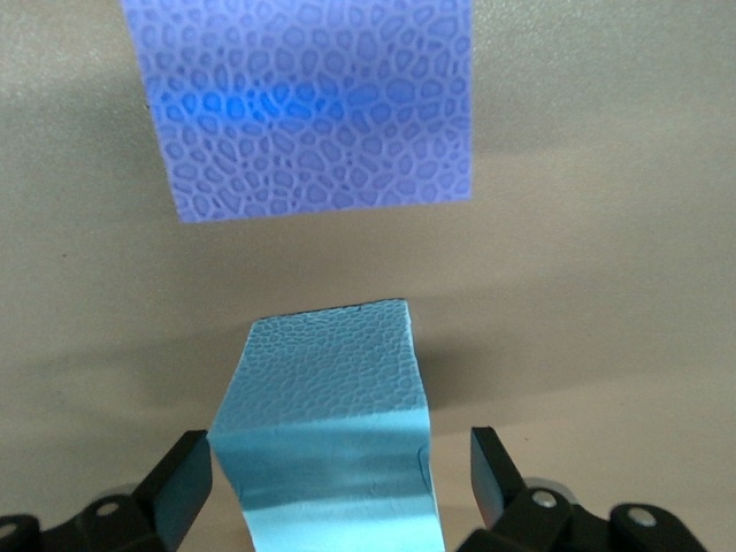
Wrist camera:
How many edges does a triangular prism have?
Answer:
A triangular prism has nine edges.
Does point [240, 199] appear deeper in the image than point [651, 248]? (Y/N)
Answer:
N
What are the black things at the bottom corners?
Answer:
Gripper fingers
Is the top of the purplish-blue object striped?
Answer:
No, it has an irregular cell-like pattern rather than stripes.
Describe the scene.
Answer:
A light blue block with a bumpy textured top sits between two black gripper fingers on a plain beige-grey surface. Beyond it is a purplish-blue block with a similar cell-like texture, cut off by the top edge of the photo. Soft shadows fall across the surface.
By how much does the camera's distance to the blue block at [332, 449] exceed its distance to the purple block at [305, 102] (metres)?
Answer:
0.036 meters
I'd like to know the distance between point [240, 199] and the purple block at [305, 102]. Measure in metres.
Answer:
0.023 meters
